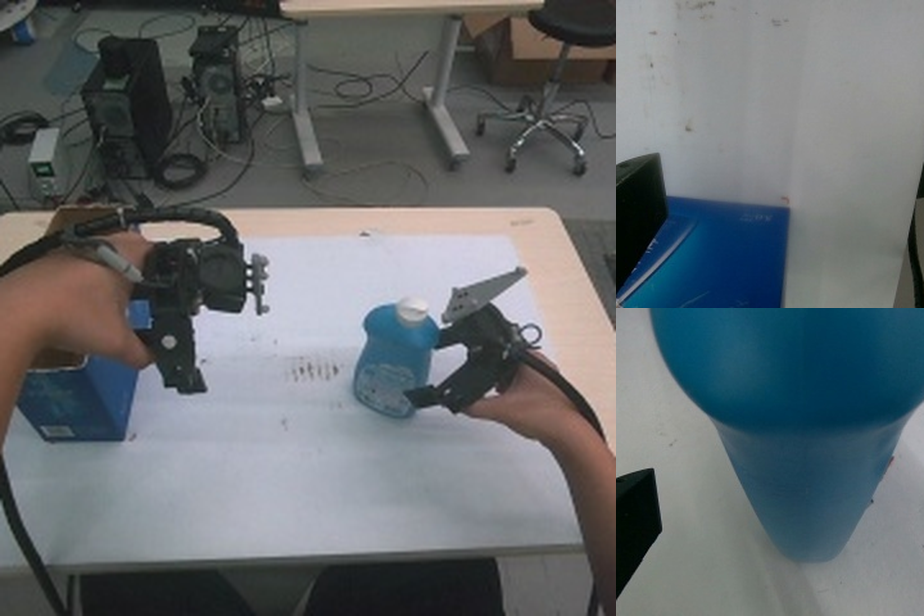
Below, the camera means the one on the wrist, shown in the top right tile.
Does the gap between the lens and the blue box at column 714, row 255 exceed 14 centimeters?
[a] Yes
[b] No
a
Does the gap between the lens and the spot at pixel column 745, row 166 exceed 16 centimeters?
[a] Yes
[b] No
a
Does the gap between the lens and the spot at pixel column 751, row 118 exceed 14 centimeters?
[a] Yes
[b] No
a
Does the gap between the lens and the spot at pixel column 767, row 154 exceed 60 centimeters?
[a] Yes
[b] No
b
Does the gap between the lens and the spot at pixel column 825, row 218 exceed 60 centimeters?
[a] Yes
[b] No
b
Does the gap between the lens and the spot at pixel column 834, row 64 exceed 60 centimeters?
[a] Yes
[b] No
b
